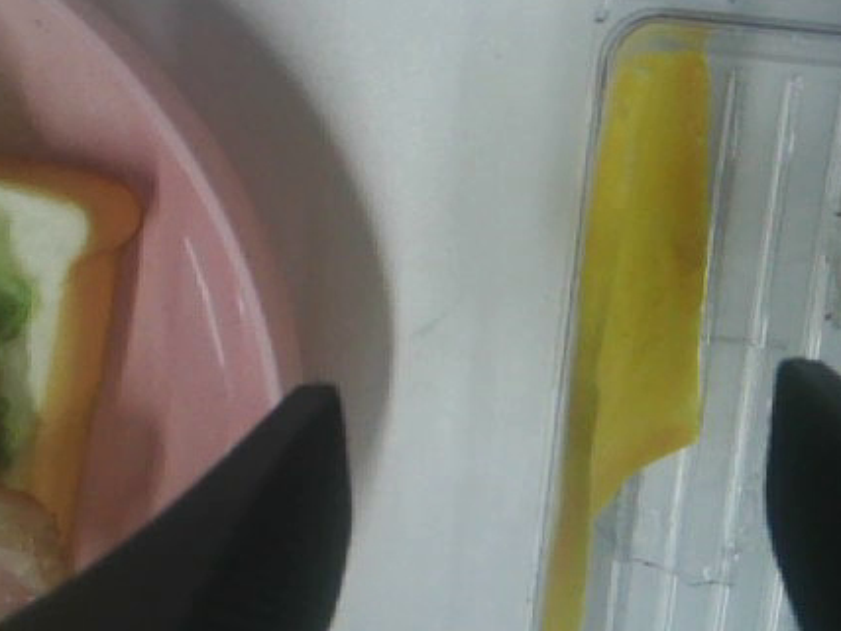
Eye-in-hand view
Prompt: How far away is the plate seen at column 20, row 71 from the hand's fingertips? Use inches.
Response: roughly 5.6in

